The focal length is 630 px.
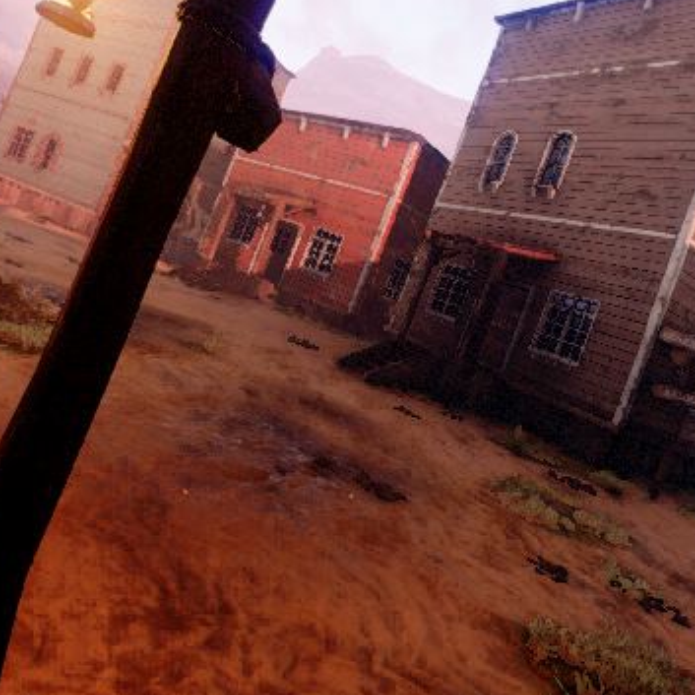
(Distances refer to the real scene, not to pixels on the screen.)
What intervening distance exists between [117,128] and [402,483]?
23343 mm

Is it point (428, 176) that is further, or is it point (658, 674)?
point (428, 176)

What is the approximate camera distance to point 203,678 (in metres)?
2.87

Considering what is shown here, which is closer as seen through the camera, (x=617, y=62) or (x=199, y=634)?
(x=199, y=634)

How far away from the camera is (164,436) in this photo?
18.6ft

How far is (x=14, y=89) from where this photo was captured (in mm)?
28287

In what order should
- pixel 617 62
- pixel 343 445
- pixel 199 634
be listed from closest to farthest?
1. pixel 199 634
2. pixel 343 445
3. pixel 617 62

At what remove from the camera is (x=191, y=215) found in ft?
89.2

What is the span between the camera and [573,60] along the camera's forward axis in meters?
15.5

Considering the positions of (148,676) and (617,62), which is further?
(617,62)

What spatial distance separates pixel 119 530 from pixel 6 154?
1161 inches

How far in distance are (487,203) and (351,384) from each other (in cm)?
763

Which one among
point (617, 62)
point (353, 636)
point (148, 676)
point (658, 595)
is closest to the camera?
point (148, 676)

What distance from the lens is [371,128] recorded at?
67.3ft

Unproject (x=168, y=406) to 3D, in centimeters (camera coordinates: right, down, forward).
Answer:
(-177, 54, 652)

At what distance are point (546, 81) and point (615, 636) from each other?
1497 centimetres

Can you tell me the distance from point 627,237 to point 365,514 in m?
10.4

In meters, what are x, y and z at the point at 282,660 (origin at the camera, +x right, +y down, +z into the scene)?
(-0.29, 1.45, 3.21)

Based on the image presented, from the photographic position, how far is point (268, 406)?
8045 mm

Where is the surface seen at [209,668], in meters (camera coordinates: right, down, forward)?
(-0.58, 1.35, 2.95)

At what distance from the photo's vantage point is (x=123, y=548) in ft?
12.0

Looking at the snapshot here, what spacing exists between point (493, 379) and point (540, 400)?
1.15m

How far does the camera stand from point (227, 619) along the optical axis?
3379 mm
